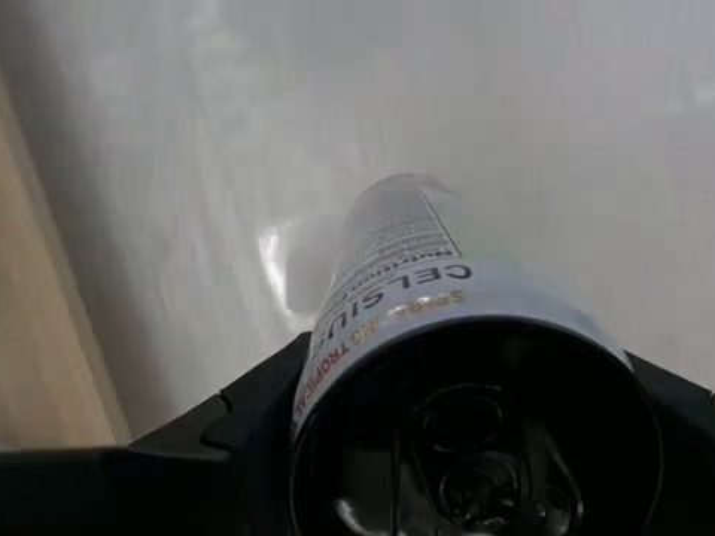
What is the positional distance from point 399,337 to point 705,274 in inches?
10.17

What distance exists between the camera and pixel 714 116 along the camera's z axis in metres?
0.244

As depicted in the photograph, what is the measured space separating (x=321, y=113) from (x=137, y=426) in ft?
0.628

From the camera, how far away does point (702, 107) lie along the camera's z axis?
244 mm

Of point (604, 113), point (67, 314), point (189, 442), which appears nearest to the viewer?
point (189, 442)

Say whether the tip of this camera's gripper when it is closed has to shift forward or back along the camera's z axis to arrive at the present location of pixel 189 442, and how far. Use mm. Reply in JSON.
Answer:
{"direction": "back", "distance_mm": 45}

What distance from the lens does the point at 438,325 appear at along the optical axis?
7.7 centimetres

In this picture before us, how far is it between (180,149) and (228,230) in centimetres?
4.7

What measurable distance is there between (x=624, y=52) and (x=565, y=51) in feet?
0.107

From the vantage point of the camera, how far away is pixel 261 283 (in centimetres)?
26.2

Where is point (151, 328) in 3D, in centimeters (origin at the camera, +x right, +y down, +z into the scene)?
(-10.8, 3.2, 26.6)

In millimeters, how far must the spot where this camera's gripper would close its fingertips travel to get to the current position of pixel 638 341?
203

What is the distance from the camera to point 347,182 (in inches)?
10.03

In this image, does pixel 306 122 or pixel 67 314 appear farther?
pixel 306 122

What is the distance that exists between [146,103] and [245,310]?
116mm

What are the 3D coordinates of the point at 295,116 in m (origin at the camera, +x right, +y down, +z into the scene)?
(-0.031, -0.078, 0.254)

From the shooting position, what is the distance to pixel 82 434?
214mm

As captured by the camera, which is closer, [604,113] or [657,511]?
[657,511]

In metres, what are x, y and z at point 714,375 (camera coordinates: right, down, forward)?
(0.205, 0.062, 0.255)

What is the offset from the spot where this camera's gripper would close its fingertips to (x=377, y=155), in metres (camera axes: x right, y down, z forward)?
(-0.010, -0.079, 0.146)

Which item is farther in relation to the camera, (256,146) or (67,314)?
(256,146)

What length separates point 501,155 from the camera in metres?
0.251

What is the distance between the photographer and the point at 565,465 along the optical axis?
3.55 inches

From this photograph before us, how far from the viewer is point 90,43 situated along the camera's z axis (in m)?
0.255

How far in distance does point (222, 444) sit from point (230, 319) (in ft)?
0.683

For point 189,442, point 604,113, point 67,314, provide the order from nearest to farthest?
point 189,442, point 67,314, point 604,113

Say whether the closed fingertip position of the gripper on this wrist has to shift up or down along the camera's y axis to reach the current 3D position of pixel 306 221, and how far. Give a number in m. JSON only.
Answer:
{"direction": "up", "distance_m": 0.045}
